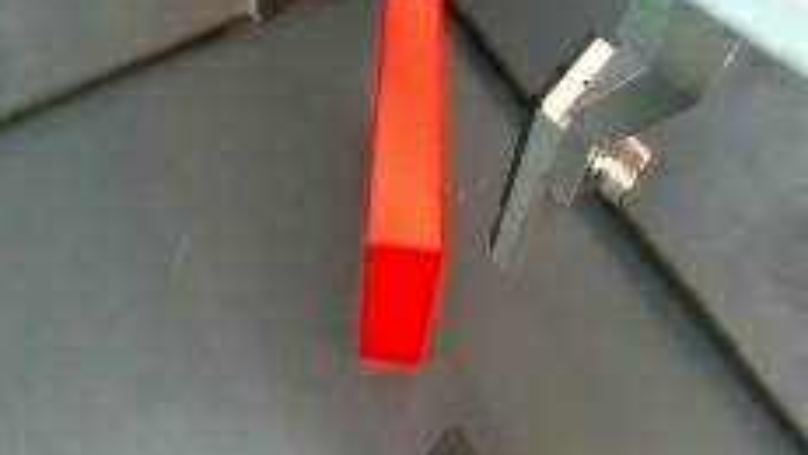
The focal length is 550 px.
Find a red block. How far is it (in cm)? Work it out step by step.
Pixel: (404, 208)
Edges: (372, 167), (442, 171)
Size in pixels = √((442 − 372)² + (171 − 167)²) = 70 px
Real size ≈ 2.3 cm
Depth = focal length × real size / size in pixels = 550 × 2.3 / 70 = 18.1 cm
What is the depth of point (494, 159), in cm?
26.7
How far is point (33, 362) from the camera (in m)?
0.214
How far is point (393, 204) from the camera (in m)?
0.174
